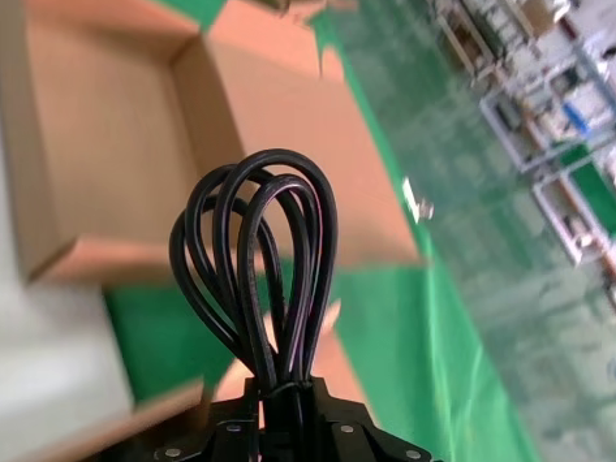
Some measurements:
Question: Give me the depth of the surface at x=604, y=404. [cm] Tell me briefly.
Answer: Roughly 354.7 centimeters.

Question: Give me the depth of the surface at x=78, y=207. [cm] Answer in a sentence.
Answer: It's about 33.9 centimeters away.

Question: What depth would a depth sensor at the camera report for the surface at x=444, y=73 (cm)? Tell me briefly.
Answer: Maybe 467.7 centimeters.

